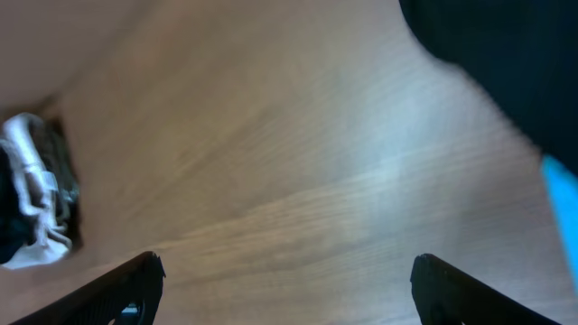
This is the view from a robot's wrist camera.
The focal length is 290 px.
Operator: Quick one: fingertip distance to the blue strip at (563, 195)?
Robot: 28.0 centimetres
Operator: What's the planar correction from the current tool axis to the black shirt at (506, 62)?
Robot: right by 18.7 centimetres, up by 4.5 centimetres
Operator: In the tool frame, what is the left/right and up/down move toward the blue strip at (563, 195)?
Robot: right by 23.4 centimetres, down by 5.8 centimetres
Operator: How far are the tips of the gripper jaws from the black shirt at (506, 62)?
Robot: 27.0 centimetres
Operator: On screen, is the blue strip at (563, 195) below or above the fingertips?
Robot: above
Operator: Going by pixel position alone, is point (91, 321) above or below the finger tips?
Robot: below
